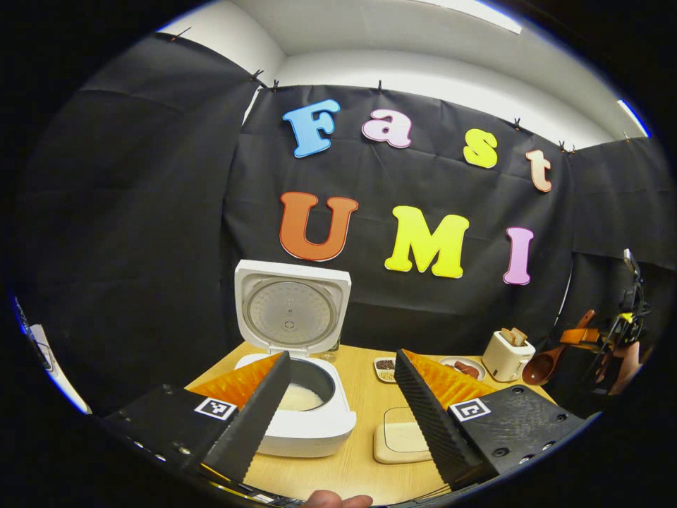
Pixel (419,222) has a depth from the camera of 85.0 cm.
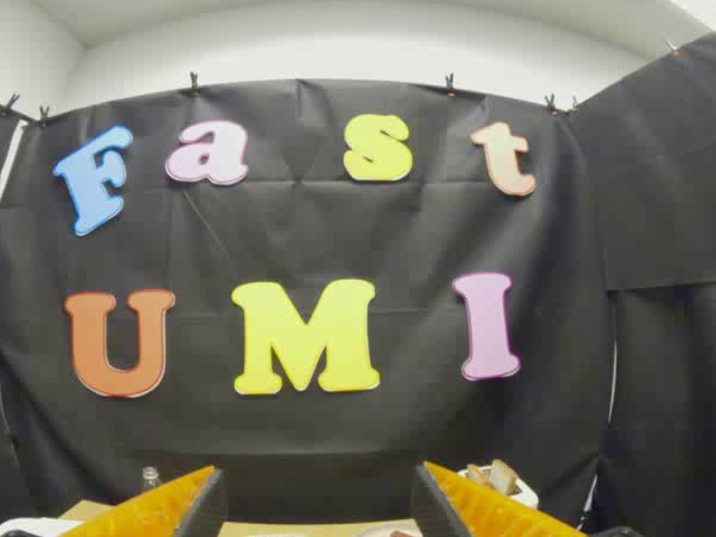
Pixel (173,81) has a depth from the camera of 113.6 cm.
